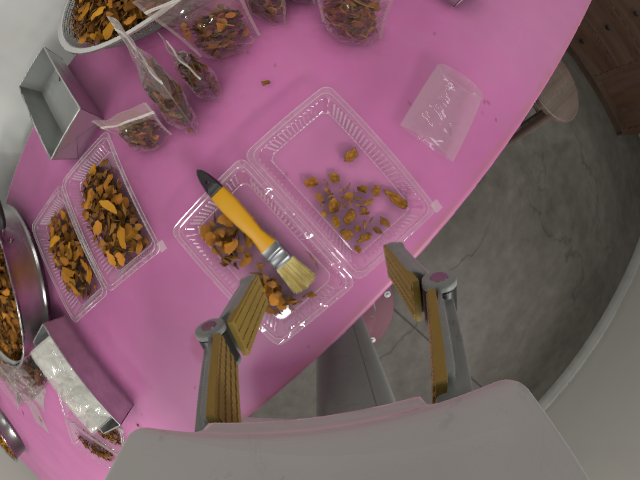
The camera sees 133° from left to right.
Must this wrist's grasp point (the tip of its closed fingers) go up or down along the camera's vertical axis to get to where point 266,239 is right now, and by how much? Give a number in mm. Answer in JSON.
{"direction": "up", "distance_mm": 29}

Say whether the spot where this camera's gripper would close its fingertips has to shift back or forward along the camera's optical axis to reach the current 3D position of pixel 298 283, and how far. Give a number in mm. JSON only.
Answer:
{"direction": "forward", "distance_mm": 174}

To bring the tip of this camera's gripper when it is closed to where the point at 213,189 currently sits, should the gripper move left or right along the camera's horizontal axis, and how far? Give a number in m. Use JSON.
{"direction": "left", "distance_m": 0.130}

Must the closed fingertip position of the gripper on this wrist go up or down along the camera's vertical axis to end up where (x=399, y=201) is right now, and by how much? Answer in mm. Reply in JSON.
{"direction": "up", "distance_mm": 78}

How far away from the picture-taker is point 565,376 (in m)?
1.208

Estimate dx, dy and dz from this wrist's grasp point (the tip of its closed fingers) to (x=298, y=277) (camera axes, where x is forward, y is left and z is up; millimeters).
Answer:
(173, 30, -19)

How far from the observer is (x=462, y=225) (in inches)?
43.32

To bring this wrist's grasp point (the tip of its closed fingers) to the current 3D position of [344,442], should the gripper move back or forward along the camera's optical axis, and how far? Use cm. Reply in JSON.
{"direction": "back", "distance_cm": 13.0}

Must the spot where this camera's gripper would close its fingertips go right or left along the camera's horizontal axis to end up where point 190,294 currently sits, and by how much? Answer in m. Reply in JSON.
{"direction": "left", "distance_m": 0.190}

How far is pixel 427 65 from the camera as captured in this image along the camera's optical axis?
1.058 feet

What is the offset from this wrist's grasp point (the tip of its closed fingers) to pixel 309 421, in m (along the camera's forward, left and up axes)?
(-0.117, 0.005, -0.012)

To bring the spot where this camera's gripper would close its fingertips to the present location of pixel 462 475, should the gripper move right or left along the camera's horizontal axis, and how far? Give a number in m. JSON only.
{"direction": "right", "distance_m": 0.019}

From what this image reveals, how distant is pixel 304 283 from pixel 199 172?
19.1 centimetres

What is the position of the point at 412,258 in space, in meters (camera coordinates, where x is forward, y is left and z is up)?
(0.147, -0.052, -0.010)

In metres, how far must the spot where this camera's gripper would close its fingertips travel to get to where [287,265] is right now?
0.175

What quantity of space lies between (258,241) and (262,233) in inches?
0.44

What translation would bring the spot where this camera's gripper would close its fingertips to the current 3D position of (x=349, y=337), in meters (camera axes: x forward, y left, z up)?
(0.510, -0.074, -0.224)

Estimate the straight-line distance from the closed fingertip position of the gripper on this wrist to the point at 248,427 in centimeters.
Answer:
12.0

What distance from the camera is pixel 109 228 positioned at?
12.93 inches
